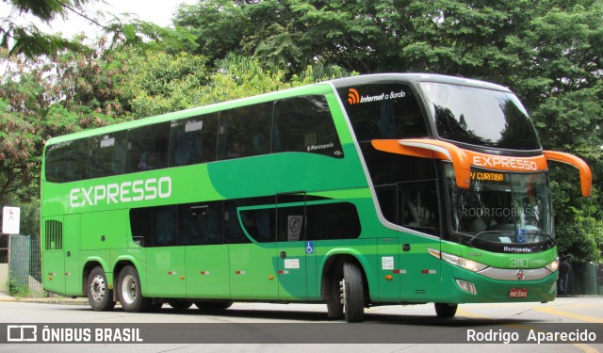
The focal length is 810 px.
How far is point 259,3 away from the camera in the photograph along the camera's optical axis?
3353cm

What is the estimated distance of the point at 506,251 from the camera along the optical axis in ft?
43.8

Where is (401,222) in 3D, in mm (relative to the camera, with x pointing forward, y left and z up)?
(13898, -1729, -796)

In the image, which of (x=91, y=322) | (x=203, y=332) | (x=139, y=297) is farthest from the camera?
(x=139, y=297)

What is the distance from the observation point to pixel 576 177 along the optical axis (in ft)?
104

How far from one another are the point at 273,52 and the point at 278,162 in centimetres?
1691

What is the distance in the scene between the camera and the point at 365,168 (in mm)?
14359

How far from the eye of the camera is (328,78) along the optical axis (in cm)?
2988

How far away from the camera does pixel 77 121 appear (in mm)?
33656

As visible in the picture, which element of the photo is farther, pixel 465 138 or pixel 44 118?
pixel 44 118

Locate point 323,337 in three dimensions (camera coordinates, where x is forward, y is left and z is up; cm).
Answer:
(1186, -33, -237)

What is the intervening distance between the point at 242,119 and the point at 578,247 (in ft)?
79.6

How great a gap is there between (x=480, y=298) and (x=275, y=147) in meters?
5.13

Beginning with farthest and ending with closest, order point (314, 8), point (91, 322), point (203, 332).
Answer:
1. point (314, 8)
2. point (91, 322)
3. point (203, 332)

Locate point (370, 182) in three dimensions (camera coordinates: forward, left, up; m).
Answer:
(14.30, -1.23, -0.10)

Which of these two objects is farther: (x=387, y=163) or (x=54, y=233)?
(x=54, y=233)

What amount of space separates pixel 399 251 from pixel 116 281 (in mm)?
8818

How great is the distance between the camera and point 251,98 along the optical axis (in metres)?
16.8

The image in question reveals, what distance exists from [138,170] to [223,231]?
3.21 metres

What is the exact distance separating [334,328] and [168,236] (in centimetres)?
628

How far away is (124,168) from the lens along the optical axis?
63.8 feet

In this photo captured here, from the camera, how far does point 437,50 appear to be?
94.8 feet
